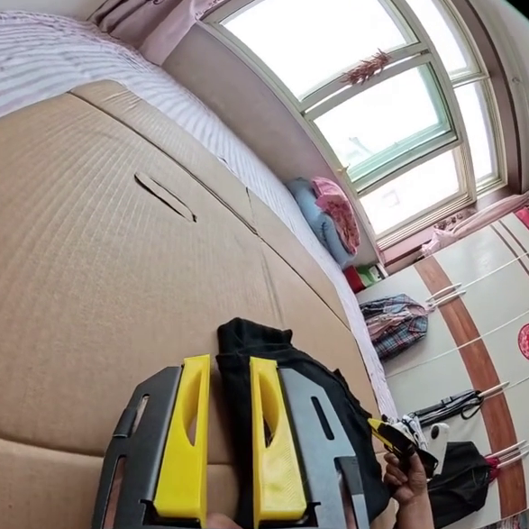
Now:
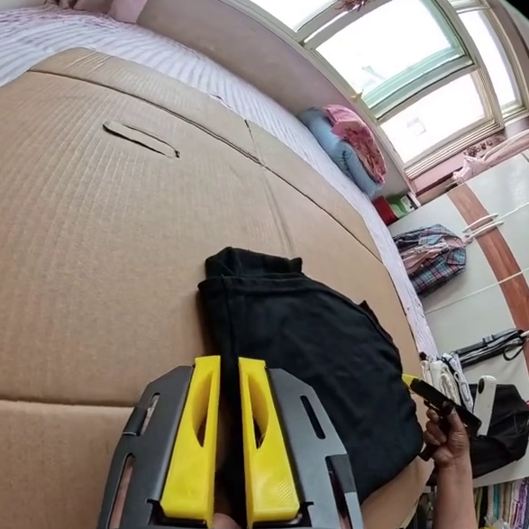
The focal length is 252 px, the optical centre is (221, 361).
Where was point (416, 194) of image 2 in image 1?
[385, 264]
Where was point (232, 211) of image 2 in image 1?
[237, 281]
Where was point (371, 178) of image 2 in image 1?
[345, 249]
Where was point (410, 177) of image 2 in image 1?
[380, 249]
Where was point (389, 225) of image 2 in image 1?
[357, 294]
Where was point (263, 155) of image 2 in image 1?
[259, 225]
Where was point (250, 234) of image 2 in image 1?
[250, 304]
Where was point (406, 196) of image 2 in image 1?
[375, 267]
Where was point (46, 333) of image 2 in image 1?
[85, 384]
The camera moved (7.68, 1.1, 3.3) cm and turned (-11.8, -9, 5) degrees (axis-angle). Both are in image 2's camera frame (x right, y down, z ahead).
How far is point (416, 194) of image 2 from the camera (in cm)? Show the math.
Match in image 1: (385, 264)
Lens distortion: too large to triangulate
Estimated depth ≈ 287.7 cm
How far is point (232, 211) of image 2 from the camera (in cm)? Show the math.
Match in image 1: (237, 281)
Lens distortion: too large to triangulate
Estimated depth ≈ 46.5 cm
